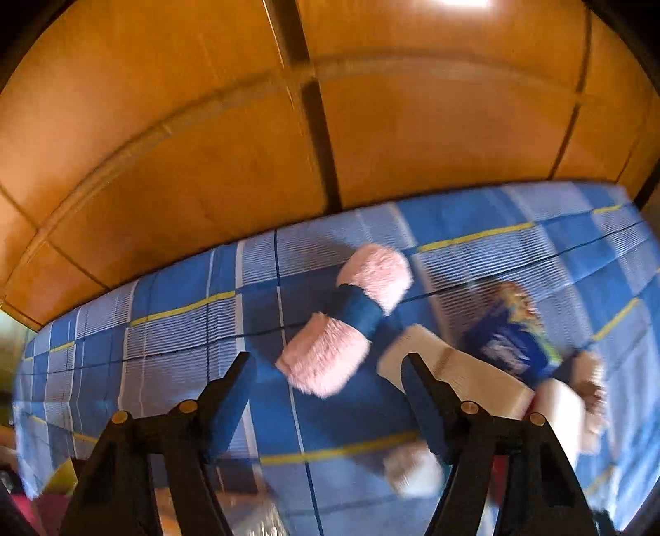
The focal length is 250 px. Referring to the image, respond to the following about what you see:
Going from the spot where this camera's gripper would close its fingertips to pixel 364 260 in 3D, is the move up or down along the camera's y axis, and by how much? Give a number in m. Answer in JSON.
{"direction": "up", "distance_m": 0.054}

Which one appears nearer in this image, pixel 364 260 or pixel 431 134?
pixel 364 260

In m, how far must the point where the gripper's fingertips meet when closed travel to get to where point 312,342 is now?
0.028

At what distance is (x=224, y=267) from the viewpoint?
24.4 centimetres

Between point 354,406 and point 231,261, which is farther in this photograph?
point 231,261

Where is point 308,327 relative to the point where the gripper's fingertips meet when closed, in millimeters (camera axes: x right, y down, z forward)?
(-13, -8, 35)

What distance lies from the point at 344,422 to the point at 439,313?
0.370ft

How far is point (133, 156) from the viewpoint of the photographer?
16.0 centimetres

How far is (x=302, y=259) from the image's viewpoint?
23.3 cm

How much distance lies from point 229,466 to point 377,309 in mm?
172

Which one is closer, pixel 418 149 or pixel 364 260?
pixel 364 260

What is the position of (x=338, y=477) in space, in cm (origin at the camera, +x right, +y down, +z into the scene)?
(0.7, 13.6, 14.5)

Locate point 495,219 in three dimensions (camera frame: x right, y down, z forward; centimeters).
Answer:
(18.1, -7.3, 22.4)

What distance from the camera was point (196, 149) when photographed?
183 millimetres

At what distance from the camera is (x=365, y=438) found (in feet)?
0.514

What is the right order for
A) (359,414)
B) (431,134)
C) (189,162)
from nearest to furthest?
(359,414) < (189,162) < (431,134)

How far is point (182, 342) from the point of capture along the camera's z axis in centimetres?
21.1

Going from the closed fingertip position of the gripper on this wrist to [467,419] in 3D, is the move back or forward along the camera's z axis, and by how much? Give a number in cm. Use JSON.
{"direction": "back", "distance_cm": 6.5}

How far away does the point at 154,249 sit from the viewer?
0.268 meters

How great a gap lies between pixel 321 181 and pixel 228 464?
0.281m

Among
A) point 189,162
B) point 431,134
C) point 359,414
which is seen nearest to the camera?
point 359,414

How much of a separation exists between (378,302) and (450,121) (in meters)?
0.208

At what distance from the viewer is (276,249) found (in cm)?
24.3

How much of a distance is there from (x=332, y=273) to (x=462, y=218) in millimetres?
148

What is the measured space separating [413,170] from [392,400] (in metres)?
0.238

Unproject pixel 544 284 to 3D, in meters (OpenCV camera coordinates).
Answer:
(0.214, -0.003, 0.183)

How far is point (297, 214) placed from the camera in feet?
0.930
